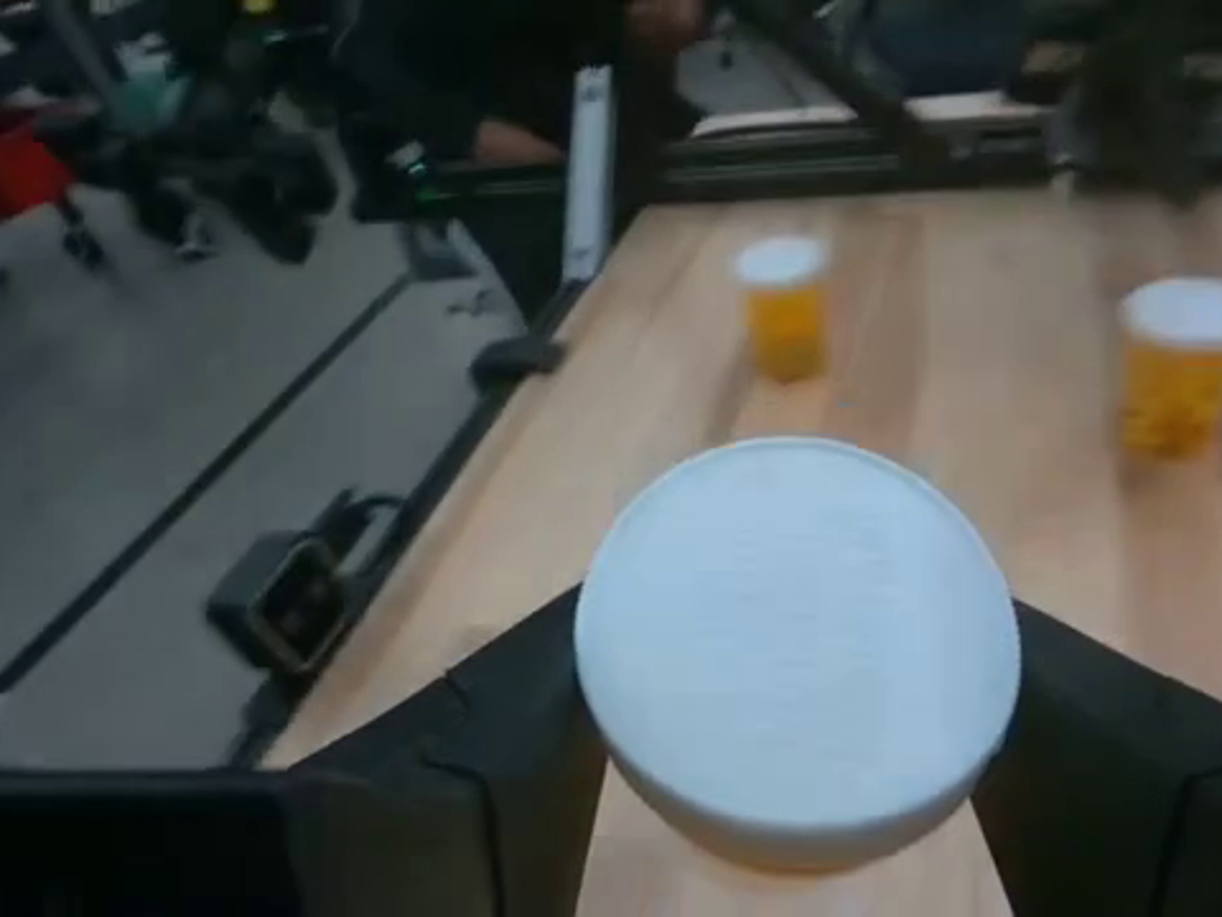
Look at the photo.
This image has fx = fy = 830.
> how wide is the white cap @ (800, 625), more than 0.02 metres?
yes
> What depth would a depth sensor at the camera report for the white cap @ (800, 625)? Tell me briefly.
Around 0.080 metres.
